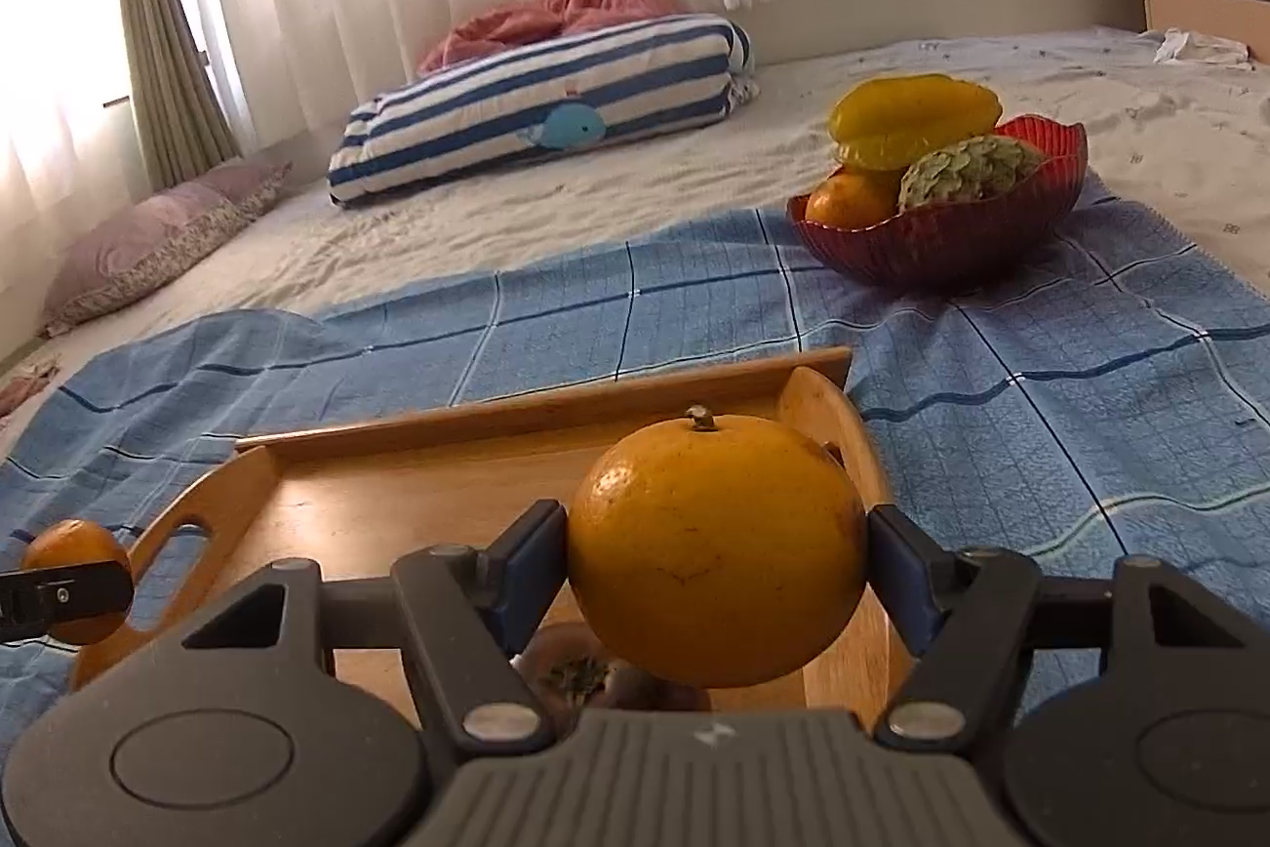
How wide must the gripper open to fit around the orange at 717,537, in inches? Just the number.
2.0
When you look at this picture and think about how far things are from the camera, which would you say is nearer, the red bowl at 956,246 or the tray at 348,498?
tray
